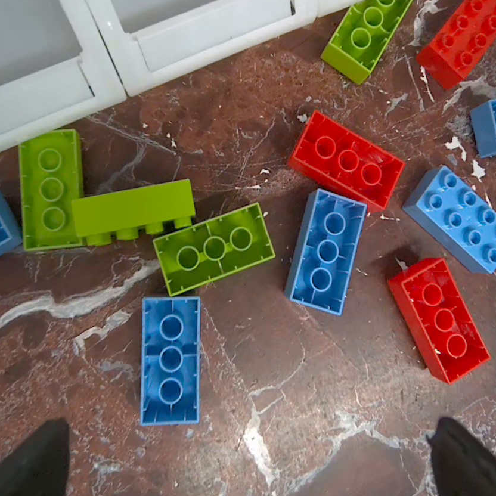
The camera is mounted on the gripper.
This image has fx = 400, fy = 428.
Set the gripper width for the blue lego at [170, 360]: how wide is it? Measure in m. 0.032 meters.
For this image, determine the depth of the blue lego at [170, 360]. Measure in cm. 22.8 centimeters.
